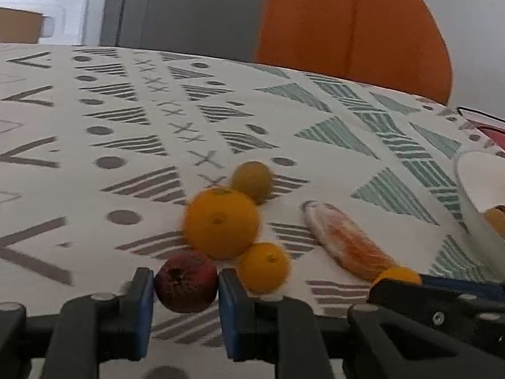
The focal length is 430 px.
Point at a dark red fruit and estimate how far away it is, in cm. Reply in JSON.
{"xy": [188, 277], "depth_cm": 13.8}
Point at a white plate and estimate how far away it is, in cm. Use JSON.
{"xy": [490, 180], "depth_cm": 32.7}
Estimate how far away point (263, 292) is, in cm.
19.9
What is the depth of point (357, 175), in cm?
31.9
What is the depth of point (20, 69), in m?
0.365
